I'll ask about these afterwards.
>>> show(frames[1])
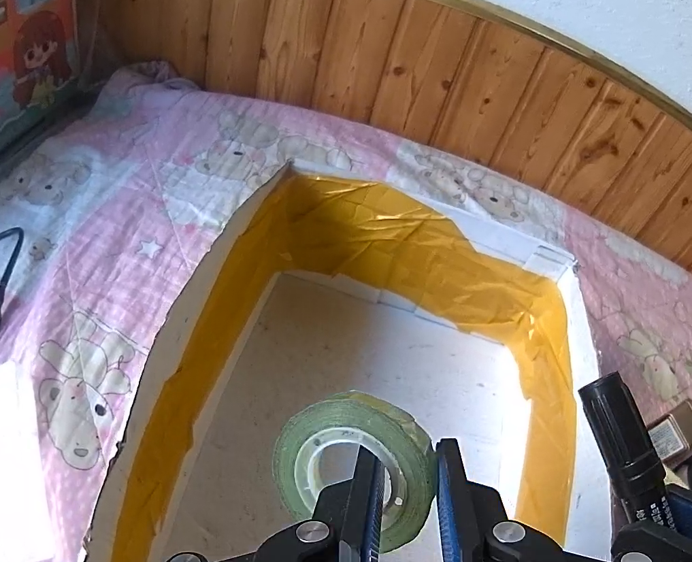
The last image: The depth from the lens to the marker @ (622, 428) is 8cm.
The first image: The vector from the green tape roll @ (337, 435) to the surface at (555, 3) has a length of 54cm.
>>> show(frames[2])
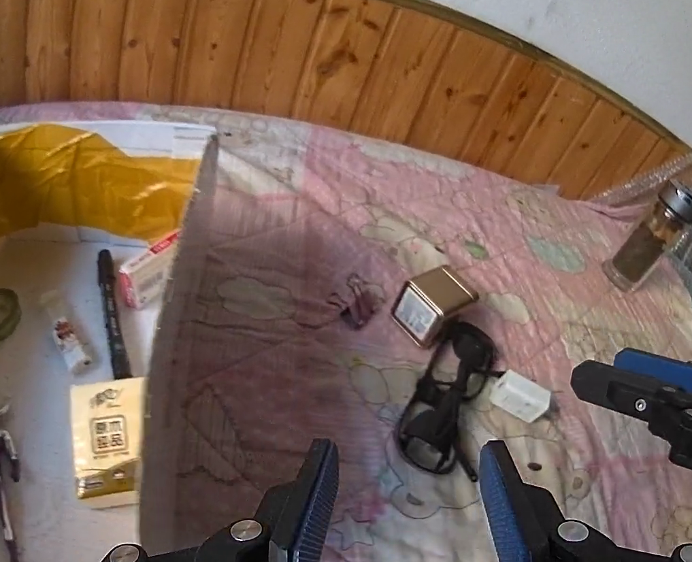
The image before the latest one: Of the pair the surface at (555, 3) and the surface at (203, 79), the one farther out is the surface at (203, 79).
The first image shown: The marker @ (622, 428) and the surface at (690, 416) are 34cm apart.
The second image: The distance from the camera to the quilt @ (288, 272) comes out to 37cm.
